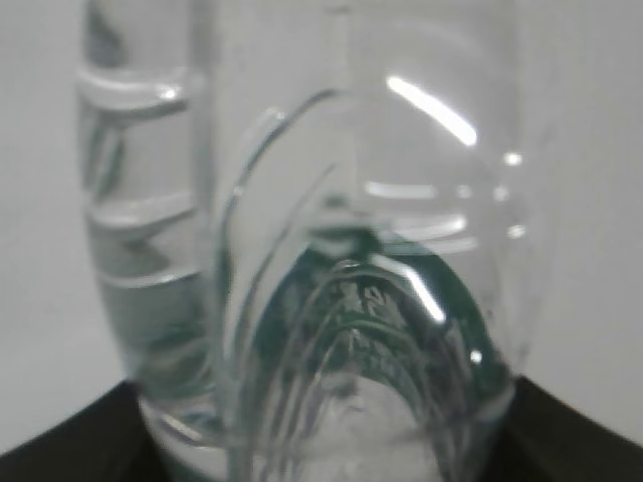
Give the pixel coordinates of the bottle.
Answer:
(342, 231)

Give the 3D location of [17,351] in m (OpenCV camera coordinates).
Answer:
(-0.169, 0.071, 0.274)

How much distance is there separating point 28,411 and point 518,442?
0.997 feet

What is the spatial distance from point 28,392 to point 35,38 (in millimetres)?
197

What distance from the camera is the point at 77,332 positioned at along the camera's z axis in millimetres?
320

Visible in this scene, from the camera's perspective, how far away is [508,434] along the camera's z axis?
69 millimetres

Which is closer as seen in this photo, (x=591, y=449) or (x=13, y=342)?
(x=591, y=449)

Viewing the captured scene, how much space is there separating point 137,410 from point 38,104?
25.3 centimetres

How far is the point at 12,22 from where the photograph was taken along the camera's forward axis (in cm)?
25.2

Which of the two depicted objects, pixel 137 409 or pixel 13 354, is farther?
pixel 13 354

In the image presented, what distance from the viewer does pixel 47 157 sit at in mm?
282

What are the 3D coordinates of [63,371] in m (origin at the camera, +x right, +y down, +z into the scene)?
(-0.162, 0.092, 0.310)

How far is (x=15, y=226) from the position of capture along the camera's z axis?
26.6cm

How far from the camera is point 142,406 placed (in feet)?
0.26

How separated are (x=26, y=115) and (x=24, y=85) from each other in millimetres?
16

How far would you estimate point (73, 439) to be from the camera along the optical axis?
69 mm

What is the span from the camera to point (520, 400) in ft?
0.26
